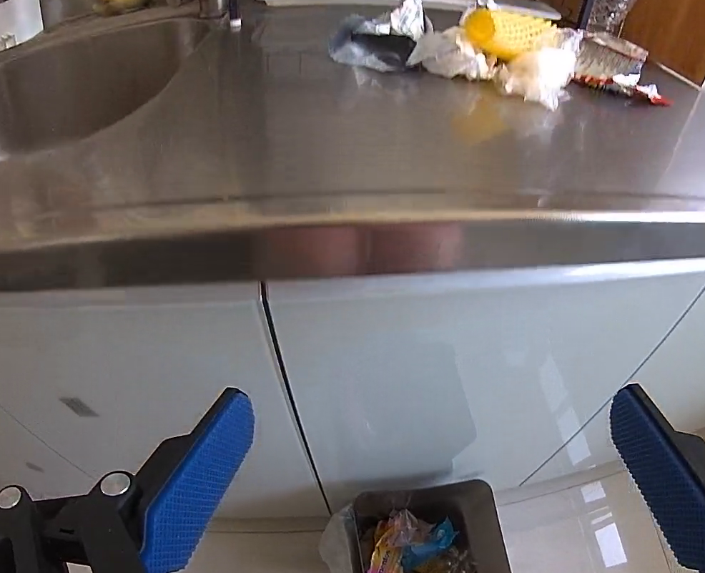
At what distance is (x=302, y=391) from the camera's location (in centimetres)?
35.2

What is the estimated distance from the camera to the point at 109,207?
20.2 centimetres

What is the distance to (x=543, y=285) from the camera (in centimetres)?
26.9

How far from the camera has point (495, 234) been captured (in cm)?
20.5

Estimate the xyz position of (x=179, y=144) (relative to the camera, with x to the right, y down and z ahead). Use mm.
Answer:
(-106, -82, 239)

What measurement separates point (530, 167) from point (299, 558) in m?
0.83

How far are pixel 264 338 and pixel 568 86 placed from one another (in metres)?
0.32

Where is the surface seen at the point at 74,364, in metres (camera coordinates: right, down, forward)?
(-0.232, 0.065, 0.307)

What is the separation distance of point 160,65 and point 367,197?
0.53 metres

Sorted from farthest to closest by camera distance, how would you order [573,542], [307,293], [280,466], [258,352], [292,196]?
[573,542], [280,466], [258,352], [307,293], [292,196]

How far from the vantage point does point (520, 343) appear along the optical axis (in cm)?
32.6

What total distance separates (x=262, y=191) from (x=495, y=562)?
1.849ft

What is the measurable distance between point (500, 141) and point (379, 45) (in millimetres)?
144

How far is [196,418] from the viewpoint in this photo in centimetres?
38.2

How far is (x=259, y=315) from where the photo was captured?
0.27 m

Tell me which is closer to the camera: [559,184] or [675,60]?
[559,184]

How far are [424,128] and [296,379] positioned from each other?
0.21m

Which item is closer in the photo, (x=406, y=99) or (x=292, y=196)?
(x=292, y=196)

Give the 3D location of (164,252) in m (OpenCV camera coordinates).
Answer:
(-0.091, -0.015, 0.199)

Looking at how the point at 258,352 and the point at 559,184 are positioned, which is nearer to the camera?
the point at 559,184

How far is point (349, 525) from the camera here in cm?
61.7

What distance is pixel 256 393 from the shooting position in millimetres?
349

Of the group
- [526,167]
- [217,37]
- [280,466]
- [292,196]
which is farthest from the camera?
[280,466]
